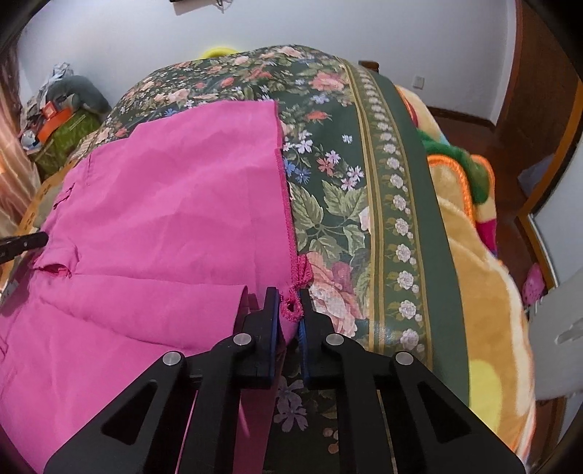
[request] Depth to the spot at pixel 266,202, please.
[reply] ~14.2 centimetres.
[request] Under 9 centimetres from the camera, the spot at pixel 424,130?
[reply] No.
[request] camera to the spot at pixel 288,412 distance pls
[reply] ~8.2 centimetres.
[request] Hey, which is nearer the camera, the spot at pixel 124,365 or the spot at pixel 380,208?
[reply] The spot at pixel 124,365.
[request] the depth at the spot at pixel 426,333?
[reply] ~9.9 centimetres.
[request] Say the depth of the spot at pixel 149,280.
[reply] ~11.2 centimetres.
[request] How far does the spot at pixel 426,333 sit from the spot at pixel 124,365?
[reply] ~16.8 centimetres.
